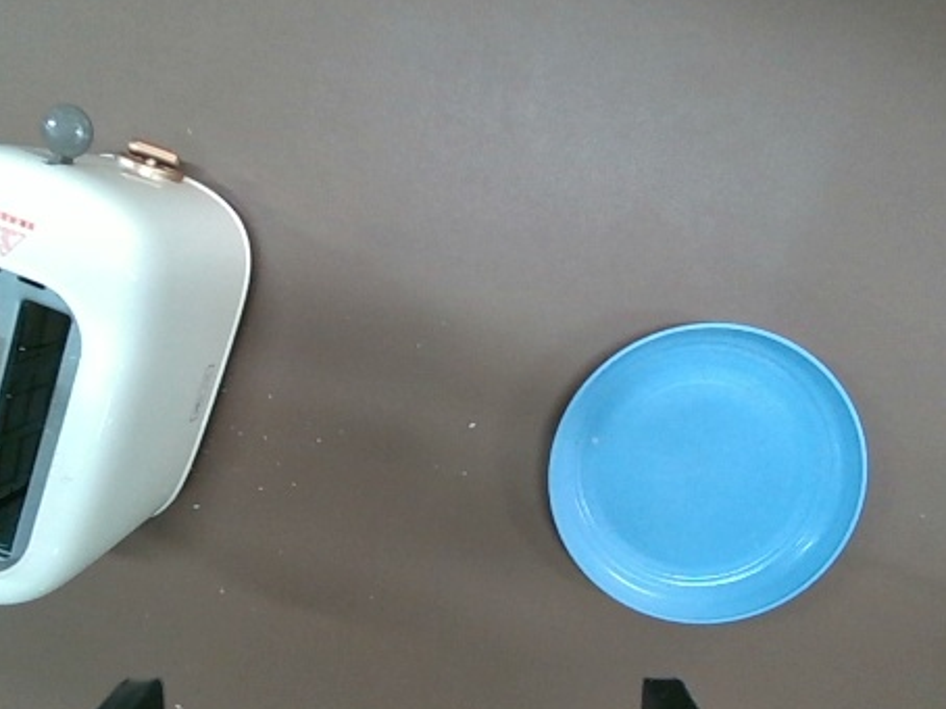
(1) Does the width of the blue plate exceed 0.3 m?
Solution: No
